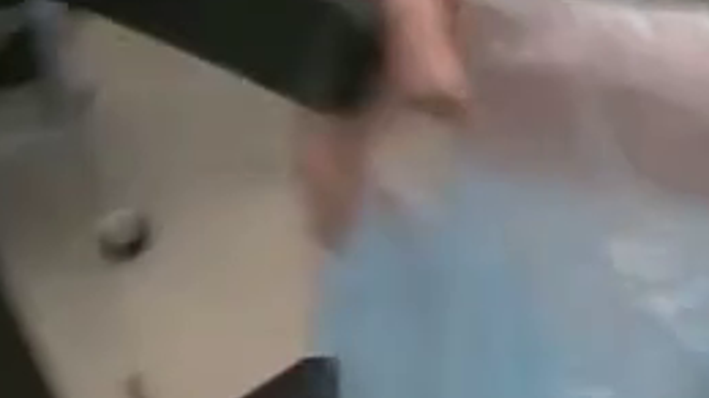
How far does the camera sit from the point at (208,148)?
I'd estimate 300 centimetres.
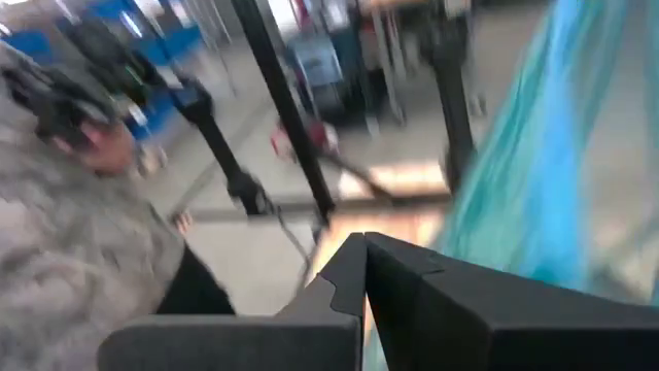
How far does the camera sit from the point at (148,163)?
I'd estimate 364 centimetres.
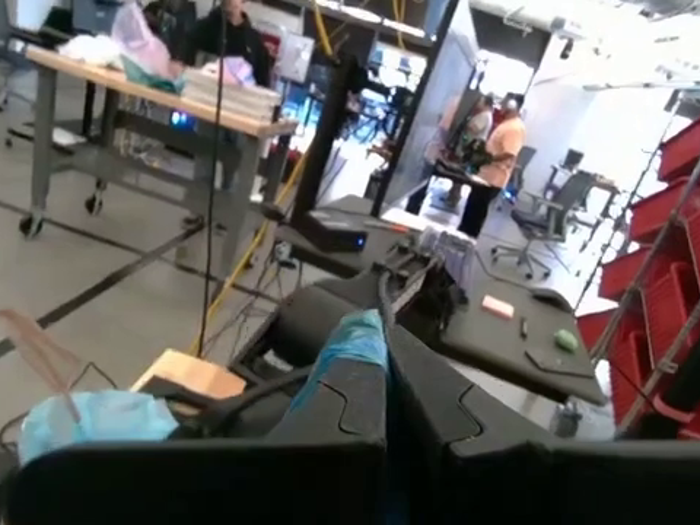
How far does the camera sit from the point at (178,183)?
I'd estimate 314 centimetres.
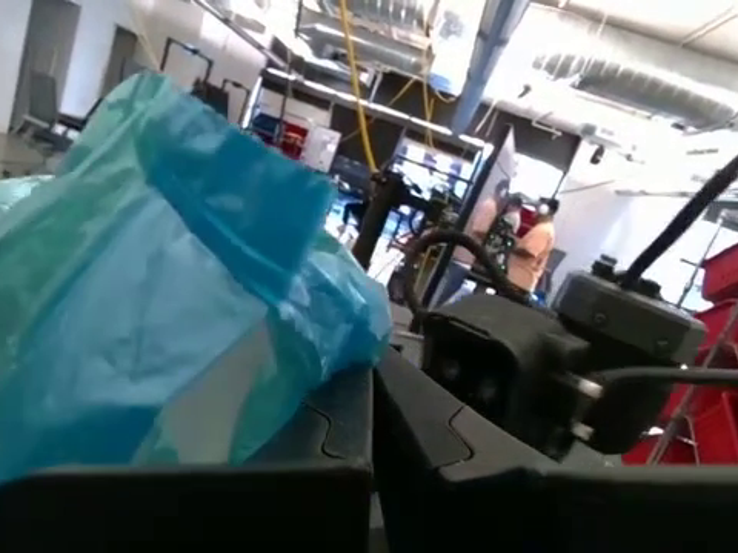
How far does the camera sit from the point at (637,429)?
I'd estimate 24 centimetres.
